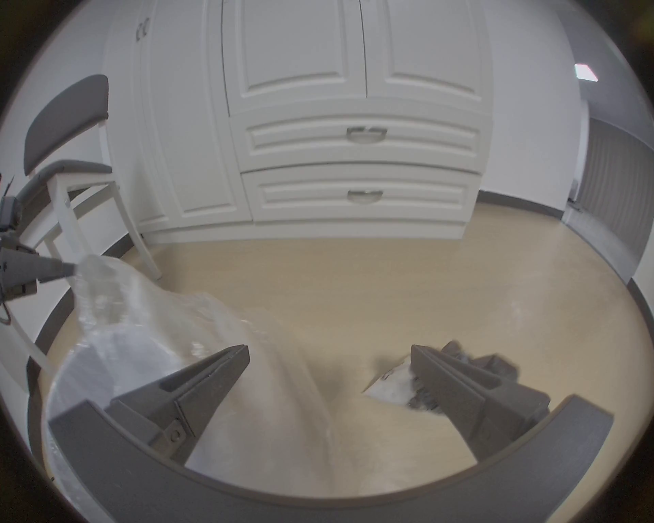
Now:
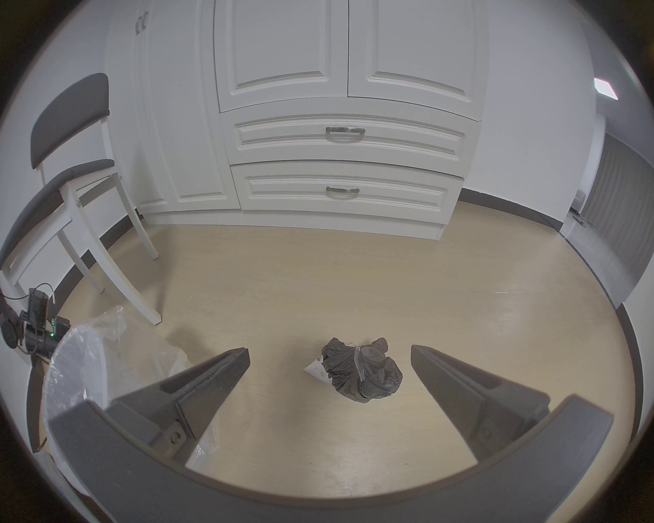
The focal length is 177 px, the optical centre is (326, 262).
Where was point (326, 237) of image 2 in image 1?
[349, 245]
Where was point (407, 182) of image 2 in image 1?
[429, 181]
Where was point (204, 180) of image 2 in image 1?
[212, 191]
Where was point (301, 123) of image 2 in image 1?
[320, 124]
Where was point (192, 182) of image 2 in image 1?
[197, 194]
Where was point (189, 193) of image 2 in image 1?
[194, 207]
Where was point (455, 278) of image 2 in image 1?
[486, 274]
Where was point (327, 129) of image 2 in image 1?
[347, 129]
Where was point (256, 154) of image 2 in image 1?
[271, 159]
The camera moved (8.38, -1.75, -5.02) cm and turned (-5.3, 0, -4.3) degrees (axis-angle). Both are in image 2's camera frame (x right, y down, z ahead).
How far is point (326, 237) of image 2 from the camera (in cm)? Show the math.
In image 1: (349, 245)
Lens distortion: small
Without the rotation = (349, 245) rotated by (5.3, 0, 4.3) degrees = (351, 230)
Shift in x = 351 - 326 = 25 px
Pixels from centre = 351 - 326 = 25 px
Depth = (focal length · move right - pixels from centre · move ahead) / shift = (177 · 8.38 - 25 · (-5.02)) / 25 = (1483.26 - (-125.5)) / 25 = 1608.76 / 25 = 64.4 cm
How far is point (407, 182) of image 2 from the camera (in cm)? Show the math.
In image 1: (429, 181)
Lens distortion: too large to triangulate
Depth by eye ≈ 49.7 cm
